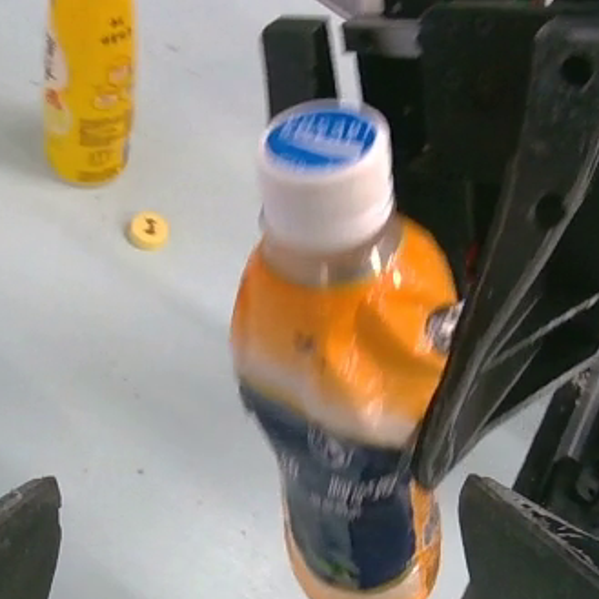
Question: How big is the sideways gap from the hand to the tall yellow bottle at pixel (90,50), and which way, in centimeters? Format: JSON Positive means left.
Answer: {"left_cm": 11.3}

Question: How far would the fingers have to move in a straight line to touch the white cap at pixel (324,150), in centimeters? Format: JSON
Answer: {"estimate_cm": 7.3}

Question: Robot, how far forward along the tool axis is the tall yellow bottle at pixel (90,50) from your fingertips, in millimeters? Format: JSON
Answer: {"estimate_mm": 392}

